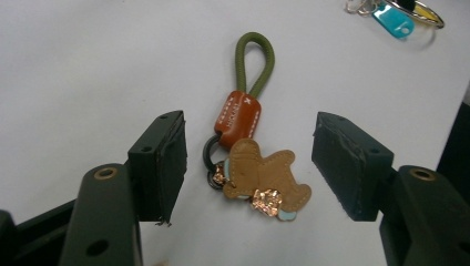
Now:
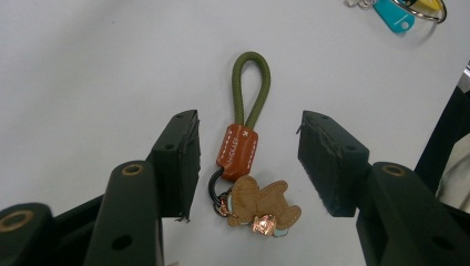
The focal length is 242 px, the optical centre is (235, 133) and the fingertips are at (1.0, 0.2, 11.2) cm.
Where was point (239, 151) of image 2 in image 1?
[240, 117]
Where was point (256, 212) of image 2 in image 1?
[258, 184]
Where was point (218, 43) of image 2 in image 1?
[223, 26]
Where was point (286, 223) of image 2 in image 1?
[294, 204]
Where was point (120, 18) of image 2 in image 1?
out of view
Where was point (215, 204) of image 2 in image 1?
[210, 173]
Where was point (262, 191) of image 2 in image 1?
[265, 159]
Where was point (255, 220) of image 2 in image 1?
[256, 193]
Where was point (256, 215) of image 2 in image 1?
[258, 188]
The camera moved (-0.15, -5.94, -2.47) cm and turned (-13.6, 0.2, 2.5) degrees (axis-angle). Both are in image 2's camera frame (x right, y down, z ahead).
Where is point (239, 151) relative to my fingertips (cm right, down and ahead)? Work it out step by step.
Same point in image 1: (240, 117)
Lens distortion: small
Corrected for the turn = (240, 117) rotated by (13.6, -0.2, -2.5) degrees = (237, 57)
Parallax in y = 57 − 151 = -94 px
Pixels from centre = 57 − 133 = -76 px
Depth = (focal length × move down − pixels from centre × move ahead) ÷ parallax = (242 × (-5.94) − (-76) × (-2.47)) ÷ (-94) = (-1437.48 − 187.72) ÷ (-94) = -1625.2 ÷ (-94) = 17.3 cm
Right of the camera = (x − centre x) × depth ÷ focal length = (239 − 235) × 17.3 ÷ 242 = 0.3 cm
Down from the camera = (y − centre y) × depth ÷ focal length = (151 − 133) × 17.3 ÷ 242 = 1.3 cm
Offset = (right, down, depth) − fingertips = (0.3, 1.3, 17.3) − (1.0, 0.2, 11.2) = (-0.7, 1.1, 6.1) cm
Is that point where the fingertips would close? no
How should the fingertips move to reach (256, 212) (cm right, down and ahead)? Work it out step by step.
Same point in image 1: (258, 184)
Lens distortion: small
Corrected for the turn = (258, 184) rotated by (13.6, -0.2, -2.5) degrees = (258, 125)
Parallax in y = 125 − 212 = -87 px
Pixels from centre = 125 − 133 = -8 px
Depth = (focal length × move down − pixels from centre × move ahead) ÷ parallax = (242 × (-5.94) − (-8) × (-2.47)) ÷ (-87) = (-1437.48 − 19.76) ÷ (-87) = -1457.24 ÷ (-87) = 16.7 cm
Right of the camera = (x − centre x) × depth ÷ focal length = (256 − 235) × 16.7 ÷ 242 = 1.4 cm
Down from the camera = (y − centre y) × depth ÷ focal length = (212 − 133) × 16.7 ÷ 242 = 5.5 cm
Offset = (right, down, depth) − fingertips = (1.4, 5.5, 16.7) − (1.0, 0.2, 11.2) = (0.4, 5.3, 5.5) cm
Is that point where the fingertips would close? no
